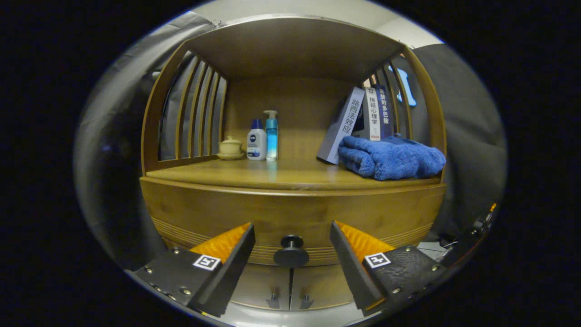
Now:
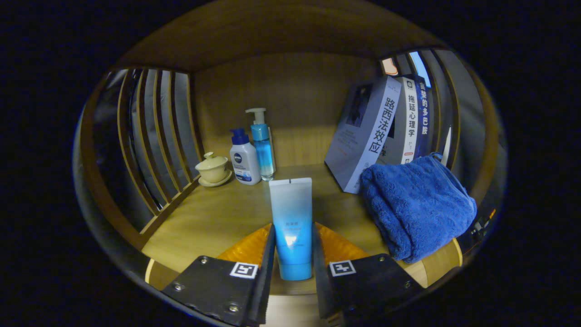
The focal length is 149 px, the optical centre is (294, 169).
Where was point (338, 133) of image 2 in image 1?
[327, 133]
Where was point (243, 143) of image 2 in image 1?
[258, 128]
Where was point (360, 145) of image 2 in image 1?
[337, 129]
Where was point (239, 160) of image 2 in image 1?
[254, 139]
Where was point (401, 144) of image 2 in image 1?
[368, 130]
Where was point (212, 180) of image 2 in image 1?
[228, 152]
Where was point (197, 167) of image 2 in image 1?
[219, 142]
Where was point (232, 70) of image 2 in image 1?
[258, 85]
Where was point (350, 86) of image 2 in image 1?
[338, 102]
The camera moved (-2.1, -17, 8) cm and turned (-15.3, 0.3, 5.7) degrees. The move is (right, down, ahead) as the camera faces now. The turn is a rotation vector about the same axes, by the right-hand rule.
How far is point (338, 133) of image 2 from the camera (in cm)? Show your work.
Match in image 1: (327, 133)
Lens distortion: too large to triangulate
Estimated depth ≈ 34.7 cm
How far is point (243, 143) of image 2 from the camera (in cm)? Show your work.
Match in image 1: (258, 128)
Lens distortion: too large to triangulate
Estimated depth ≈ 28.0 cm
